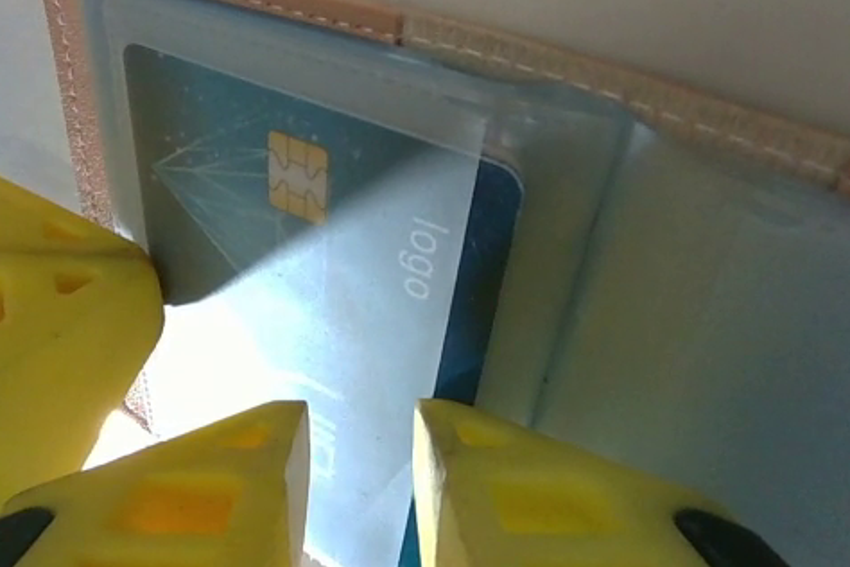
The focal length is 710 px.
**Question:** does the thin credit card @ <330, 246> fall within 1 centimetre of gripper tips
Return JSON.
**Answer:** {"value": false}

